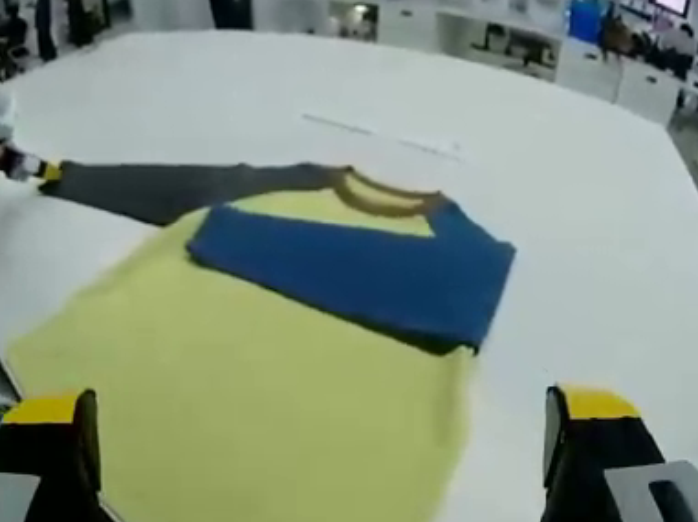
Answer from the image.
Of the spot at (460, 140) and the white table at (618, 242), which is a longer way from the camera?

The spot at (460, 140)

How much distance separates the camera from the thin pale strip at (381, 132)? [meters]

0.589 meters

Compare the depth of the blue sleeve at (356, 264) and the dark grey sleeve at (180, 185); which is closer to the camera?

The blue sleeve

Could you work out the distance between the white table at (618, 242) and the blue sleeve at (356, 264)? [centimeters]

33.7 centimeters

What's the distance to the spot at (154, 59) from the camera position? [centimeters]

100.7 centimeters

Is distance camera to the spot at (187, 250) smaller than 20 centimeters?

No

